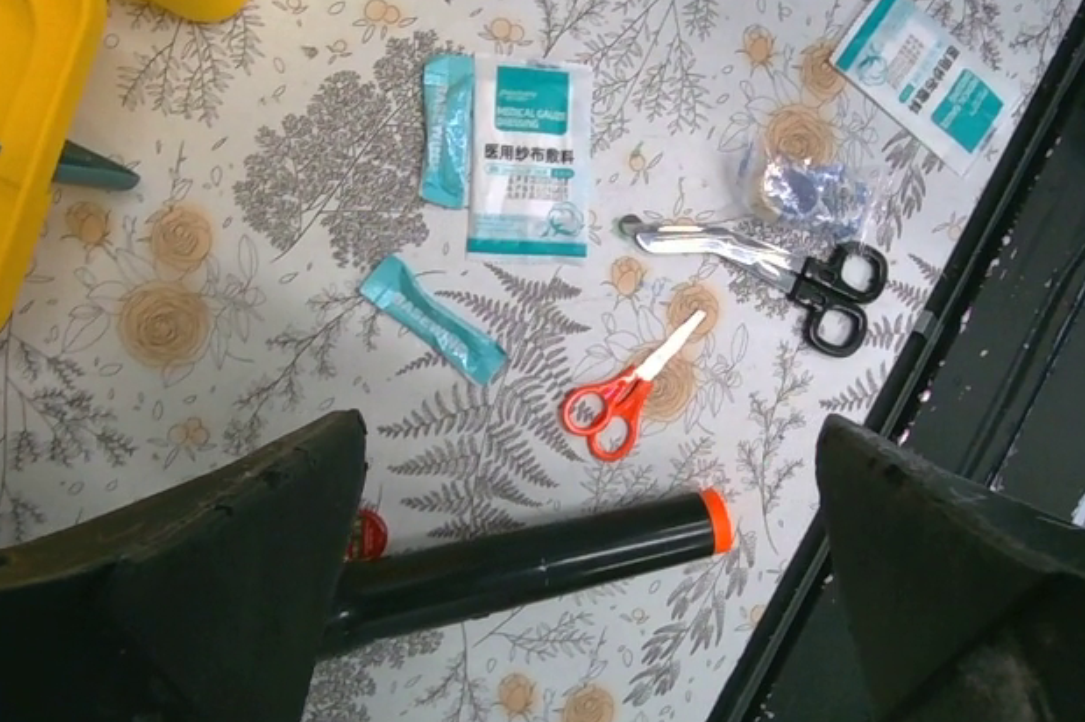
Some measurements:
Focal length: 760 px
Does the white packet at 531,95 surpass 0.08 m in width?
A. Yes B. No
B
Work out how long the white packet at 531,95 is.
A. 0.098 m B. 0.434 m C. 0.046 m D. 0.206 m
A
